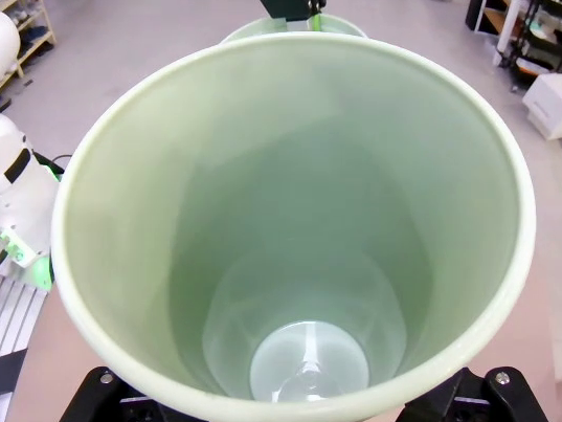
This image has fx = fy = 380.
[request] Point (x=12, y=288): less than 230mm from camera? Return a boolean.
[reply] False
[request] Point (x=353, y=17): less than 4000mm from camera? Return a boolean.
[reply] True
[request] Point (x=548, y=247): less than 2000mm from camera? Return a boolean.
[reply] True
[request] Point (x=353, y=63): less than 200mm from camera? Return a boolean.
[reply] True
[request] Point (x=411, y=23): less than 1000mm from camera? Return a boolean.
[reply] False
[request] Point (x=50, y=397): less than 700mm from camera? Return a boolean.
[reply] True
